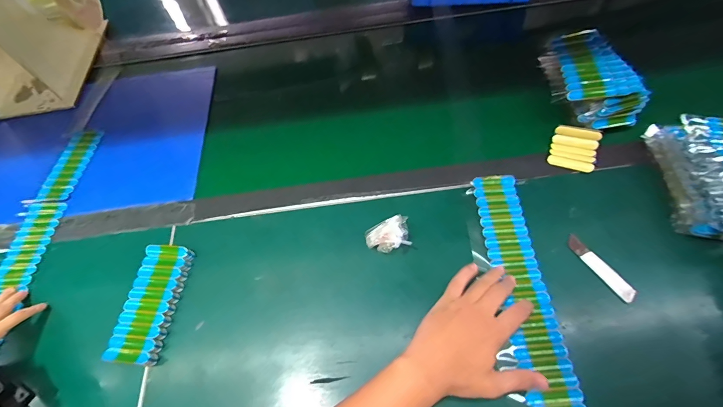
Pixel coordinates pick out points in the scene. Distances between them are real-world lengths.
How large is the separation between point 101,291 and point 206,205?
0.628 ft

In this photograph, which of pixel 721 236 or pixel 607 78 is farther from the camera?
pixel 607 78

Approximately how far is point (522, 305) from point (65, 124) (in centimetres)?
88.1

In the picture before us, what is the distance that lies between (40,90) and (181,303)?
2.072 ft

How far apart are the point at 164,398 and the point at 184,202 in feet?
0.922

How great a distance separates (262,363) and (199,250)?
196mm

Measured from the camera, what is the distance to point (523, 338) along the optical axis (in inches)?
16.00

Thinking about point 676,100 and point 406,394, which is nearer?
point 406,394

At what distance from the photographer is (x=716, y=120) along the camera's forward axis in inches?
17.47

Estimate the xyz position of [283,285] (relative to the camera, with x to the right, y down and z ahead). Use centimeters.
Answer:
(-10.9, 11.3, 46.0)

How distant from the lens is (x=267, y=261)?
477mm

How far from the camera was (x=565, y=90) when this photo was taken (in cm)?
51.6

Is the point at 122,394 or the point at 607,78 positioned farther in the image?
the point at 607,78

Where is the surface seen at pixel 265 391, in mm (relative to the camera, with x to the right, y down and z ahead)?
(-115, 226, 397)

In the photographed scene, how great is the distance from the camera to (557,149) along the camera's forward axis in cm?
53.7

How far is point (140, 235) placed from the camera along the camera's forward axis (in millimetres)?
522

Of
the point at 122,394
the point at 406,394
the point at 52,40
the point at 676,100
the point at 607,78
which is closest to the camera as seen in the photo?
the point at 406,394

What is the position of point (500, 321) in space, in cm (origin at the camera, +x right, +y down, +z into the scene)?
(15.7, 13.3, 37.3)

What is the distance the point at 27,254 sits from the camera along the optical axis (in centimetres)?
51.0

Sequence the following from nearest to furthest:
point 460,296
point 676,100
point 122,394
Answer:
1. point 460,296
2. point 122,394
3. point 676,100

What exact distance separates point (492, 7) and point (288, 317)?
0.763 m

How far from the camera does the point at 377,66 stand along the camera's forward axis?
0.893 metres

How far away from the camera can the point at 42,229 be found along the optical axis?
532 mm
